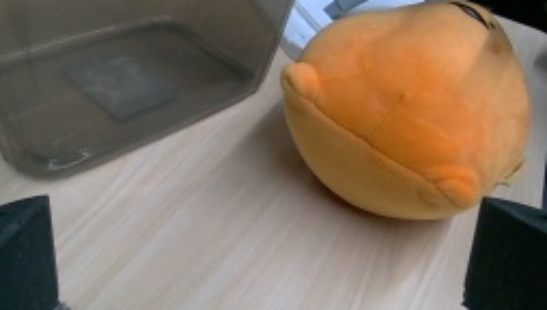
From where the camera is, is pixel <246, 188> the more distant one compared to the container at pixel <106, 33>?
Yes.

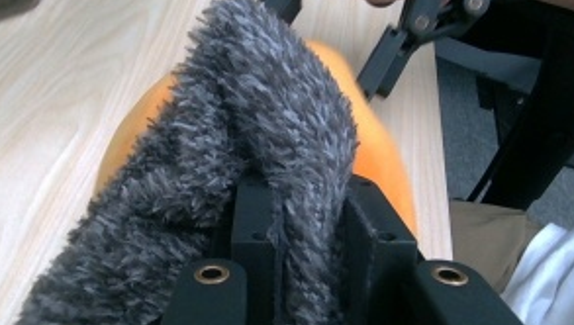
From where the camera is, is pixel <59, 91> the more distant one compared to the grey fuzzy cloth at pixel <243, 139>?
Yes.

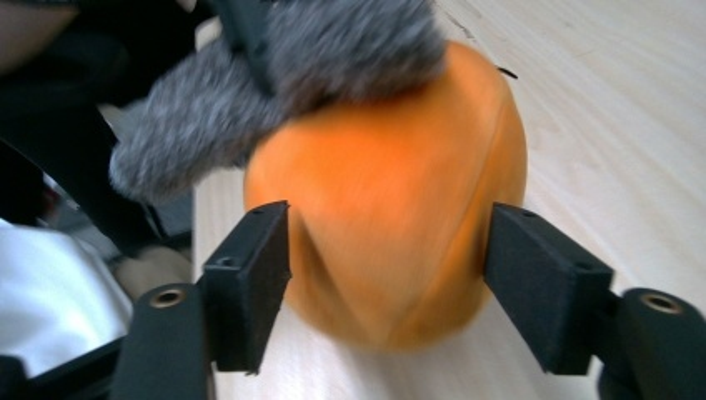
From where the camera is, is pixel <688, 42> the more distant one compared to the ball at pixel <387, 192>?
Yes.

